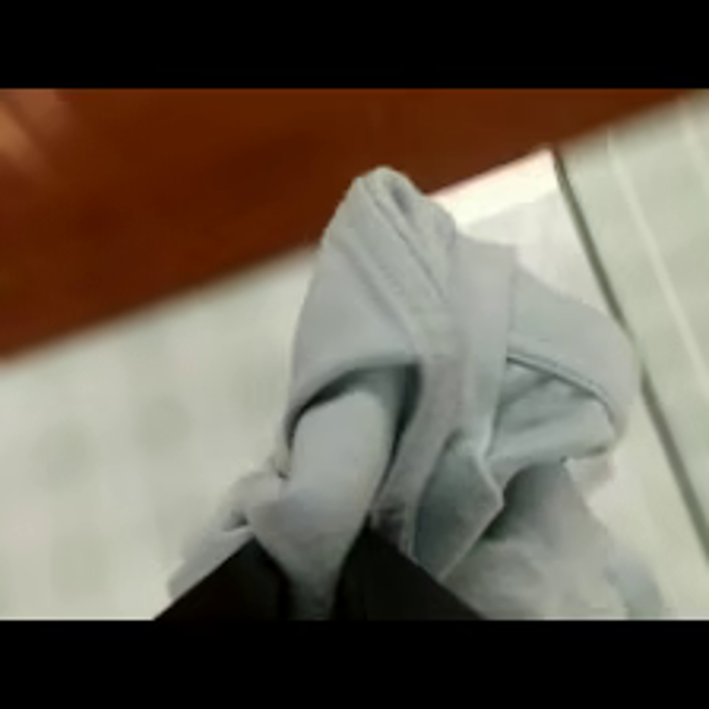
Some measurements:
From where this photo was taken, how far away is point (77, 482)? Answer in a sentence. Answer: Point (77, 482) is at a depth of 0.510m.
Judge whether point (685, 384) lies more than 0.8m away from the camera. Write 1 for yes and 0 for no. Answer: 0
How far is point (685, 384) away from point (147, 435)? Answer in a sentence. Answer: The segment joining point (685, 384) and point (147, 435) has a length of 0.354m.
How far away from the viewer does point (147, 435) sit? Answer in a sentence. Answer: The z-distance from the camera to point (147, 435) is 0.510m.
